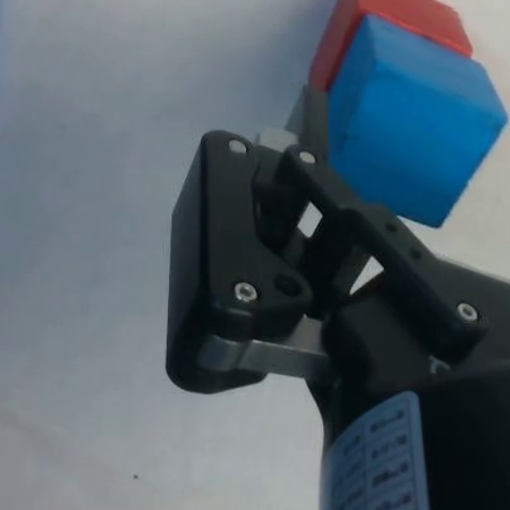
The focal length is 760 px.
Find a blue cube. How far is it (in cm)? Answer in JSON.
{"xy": [417, 115], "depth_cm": 25.4}
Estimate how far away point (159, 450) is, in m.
0.496
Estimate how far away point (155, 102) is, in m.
0.352
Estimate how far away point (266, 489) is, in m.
0.524
